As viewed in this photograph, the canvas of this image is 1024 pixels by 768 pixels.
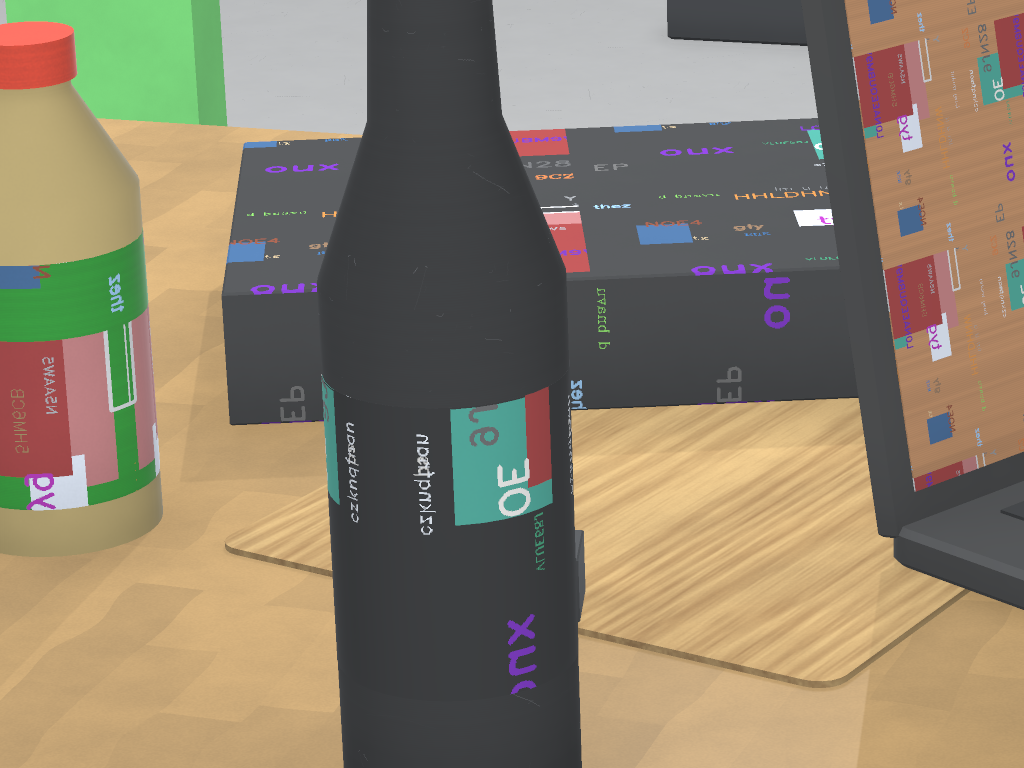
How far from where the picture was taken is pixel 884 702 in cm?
94.9

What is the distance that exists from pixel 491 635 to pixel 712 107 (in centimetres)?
325.3

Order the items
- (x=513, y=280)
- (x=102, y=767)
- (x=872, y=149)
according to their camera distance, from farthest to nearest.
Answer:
(x=872, y=149) > (x=102, y=767) > (x=513, y=280)

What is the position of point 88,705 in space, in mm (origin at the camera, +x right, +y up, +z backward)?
(-114, -87, -965)

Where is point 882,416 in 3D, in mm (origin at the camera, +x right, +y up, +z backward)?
(106, -9, -1023)

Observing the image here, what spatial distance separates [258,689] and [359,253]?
17.8cm

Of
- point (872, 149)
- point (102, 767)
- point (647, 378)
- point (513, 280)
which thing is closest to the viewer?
point (513, 280)

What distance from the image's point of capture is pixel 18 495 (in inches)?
41.85

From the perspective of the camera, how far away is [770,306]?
3.801 feet

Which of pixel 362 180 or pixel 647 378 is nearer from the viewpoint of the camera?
pixel 362 180

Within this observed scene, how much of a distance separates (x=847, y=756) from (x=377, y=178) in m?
0.203

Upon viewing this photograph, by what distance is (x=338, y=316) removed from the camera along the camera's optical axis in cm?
84.3

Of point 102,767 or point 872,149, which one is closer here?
point 102,767

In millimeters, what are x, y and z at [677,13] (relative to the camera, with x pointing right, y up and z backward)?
(202, 453, -4378)

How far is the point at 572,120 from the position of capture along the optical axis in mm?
4049

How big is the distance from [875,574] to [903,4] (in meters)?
0.163

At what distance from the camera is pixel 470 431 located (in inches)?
33.08

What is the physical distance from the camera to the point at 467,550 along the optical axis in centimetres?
85.0

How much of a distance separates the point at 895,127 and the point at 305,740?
247 mm

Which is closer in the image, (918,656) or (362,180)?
(362,180)

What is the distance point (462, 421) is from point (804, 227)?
1.247 ft

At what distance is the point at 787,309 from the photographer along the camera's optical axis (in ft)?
3.803

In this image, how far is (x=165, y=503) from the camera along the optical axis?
110.7 cm
